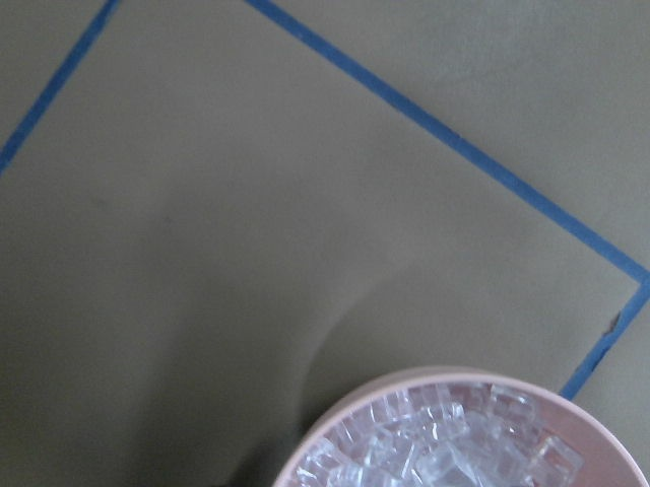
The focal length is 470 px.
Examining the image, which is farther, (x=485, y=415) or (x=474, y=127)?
(x=474, y=127)

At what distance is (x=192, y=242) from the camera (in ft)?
1.046

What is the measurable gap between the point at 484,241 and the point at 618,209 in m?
0.092

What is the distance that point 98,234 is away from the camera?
1.046ft

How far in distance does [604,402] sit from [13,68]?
46.1cm

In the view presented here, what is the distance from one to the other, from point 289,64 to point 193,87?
66 millimetres

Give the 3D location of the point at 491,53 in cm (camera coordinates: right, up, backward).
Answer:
(10.9, 12.5, -31.2)

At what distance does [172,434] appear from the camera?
0.324m

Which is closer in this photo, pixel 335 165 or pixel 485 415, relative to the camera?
pixel 485 415

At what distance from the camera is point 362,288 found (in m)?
0.319

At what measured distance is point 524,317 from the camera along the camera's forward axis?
319 millimetres

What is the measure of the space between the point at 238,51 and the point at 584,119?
0.235 meters

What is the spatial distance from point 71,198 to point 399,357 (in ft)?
0.812

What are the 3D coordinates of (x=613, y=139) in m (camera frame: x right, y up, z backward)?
(0.193, 0.069, -0.314)

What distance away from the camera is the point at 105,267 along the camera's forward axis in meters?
0.319

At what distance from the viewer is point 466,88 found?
0.313m

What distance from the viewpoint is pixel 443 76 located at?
31.2cm

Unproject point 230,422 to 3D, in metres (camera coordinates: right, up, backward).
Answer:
(-0.066, -0.124, -0.323)

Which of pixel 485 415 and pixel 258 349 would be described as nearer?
pixel 485 415

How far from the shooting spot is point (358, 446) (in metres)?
0.261

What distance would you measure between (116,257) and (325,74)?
0.187m
